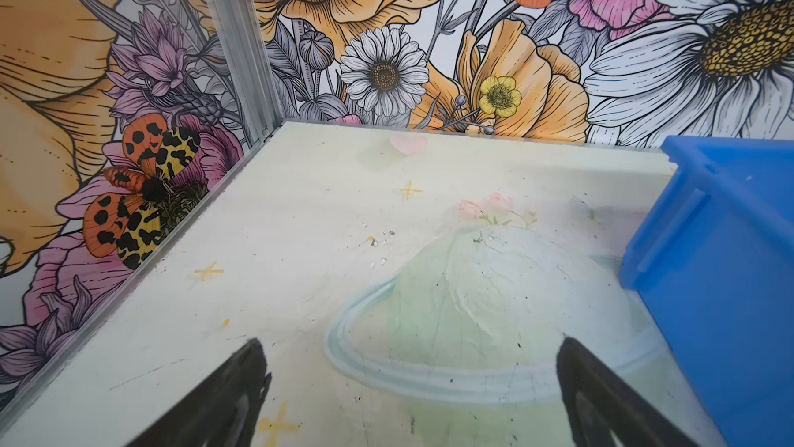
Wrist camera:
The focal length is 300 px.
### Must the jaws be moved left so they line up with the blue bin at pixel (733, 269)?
No

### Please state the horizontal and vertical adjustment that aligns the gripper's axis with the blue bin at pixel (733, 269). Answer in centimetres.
Right by 17.7 centimetres / down by 2.2 centimetres

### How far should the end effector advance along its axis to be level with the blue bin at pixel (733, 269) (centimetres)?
6.4 centimetres

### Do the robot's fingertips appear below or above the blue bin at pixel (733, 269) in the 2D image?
Below

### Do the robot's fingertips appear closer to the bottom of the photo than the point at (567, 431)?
No

